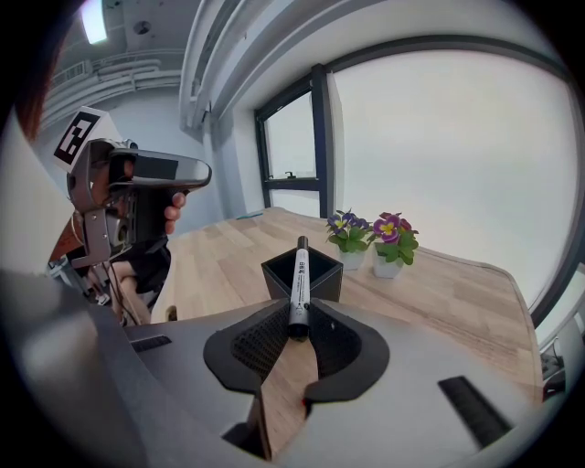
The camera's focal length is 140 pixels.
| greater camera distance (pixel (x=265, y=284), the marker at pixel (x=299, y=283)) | pixel (x=265, y=284) |
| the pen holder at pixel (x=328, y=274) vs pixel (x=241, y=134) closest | the pen holder at pixel (x=328, y=274) |
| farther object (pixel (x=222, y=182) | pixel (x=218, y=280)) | pixel (x=222, y=182) |
